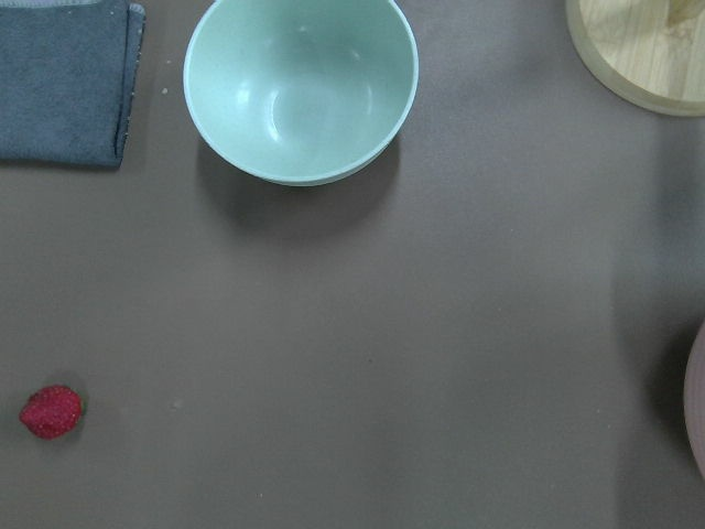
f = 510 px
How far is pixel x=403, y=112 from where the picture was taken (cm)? ~28.0 cm.
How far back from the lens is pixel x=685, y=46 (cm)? ~32.7 cm.
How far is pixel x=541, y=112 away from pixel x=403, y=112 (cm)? ~11.4 cm.
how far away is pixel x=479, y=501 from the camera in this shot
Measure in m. ~0.303 m.
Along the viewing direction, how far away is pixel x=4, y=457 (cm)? ~32.1 cm.
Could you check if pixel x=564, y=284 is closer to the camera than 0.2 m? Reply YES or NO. NO.
